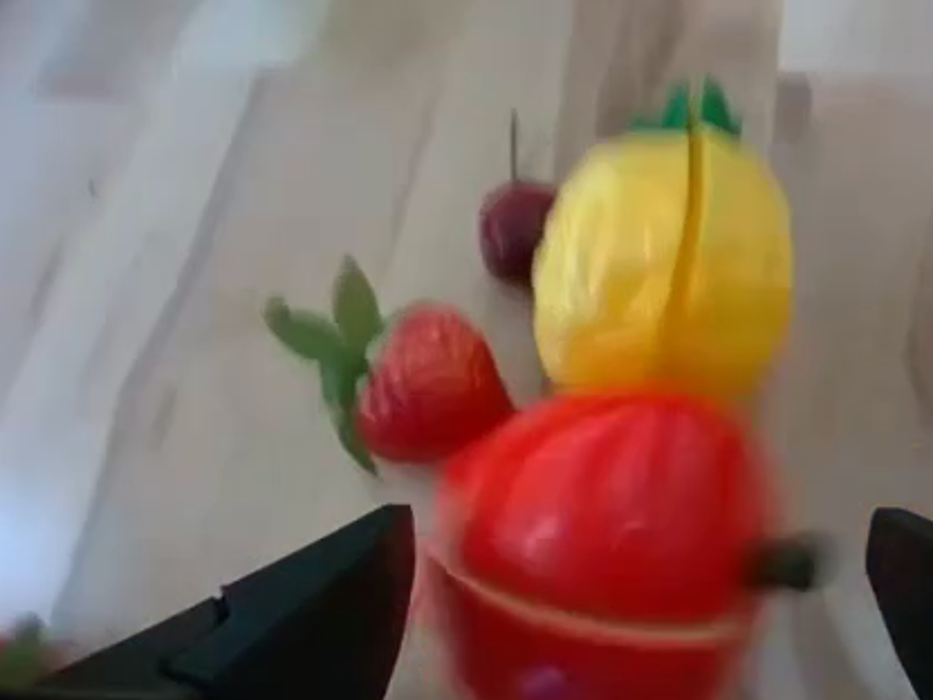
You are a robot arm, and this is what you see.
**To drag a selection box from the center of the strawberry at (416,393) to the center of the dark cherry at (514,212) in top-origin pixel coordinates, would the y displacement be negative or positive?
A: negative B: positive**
A: negative

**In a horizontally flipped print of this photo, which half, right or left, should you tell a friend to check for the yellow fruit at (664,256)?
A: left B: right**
A: left

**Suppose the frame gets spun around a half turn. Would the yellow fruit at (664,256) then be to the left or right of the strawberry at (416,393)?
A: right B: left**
B: left

